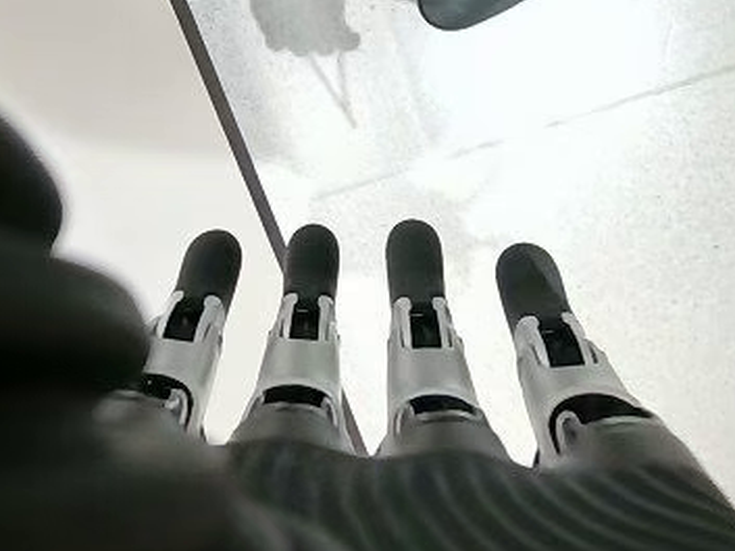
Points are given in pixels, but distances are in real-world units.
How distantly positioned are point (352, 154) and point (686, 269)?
1.084 ft

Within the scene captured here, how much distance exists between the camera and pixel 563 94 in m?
0.56

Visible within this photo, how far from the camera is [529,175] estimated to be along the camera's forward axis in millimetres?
590

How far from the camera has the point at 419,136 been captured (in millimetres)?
584

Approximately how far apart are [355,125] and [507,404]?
33.6 cm

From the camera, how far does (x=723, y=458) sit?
2.224 ft

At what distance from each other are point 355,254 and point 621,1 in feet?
1.06

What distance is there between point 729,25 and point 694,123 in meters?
0.08

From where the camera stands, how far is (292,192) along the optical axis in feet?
2.00

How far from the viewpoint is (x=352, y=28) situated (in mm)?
553

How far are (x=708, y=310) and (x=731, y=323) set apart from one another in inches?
0.98

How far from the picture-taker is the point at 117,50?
0.40m

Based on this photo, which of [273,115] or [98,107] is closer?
[98,107]

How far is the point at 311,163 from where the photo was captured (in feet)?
1.97

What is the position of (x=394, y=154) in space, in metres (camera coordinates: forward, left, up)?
(0.592, -0.025, 0.116)

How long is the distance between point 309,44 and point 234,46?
0.236 feet

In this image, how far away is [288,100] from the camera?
58.1 centimetres

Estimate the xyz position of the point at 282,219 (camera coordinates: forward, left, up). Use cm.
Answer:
(62.1, 8.8, 5.7)

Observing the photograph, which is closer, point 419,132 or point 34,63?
point 34,63

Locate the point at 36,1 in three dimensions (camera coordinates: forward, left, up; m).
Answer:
(0.334, 0.192, 0.160)

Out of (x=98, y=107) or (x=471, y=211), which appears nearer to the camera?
(x=98, y=107)
